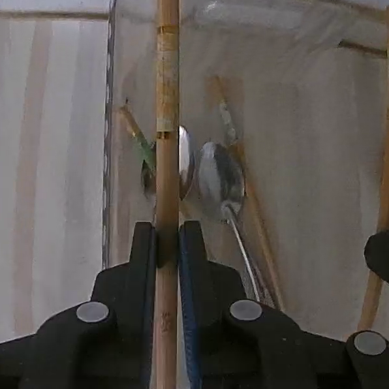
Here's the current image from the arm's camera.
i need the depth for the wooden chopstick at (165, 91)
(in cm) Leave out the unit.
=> 12.7
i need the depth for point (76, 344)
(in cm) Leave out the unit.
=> 6.9
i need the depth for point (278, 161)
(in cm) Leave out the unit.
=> 29.9
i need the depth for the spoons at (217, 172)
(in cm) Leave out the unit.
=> 27.9
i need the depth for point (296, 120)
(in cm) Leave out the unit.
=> 30.4
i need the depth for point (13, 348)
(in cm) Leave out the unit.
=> 6.9
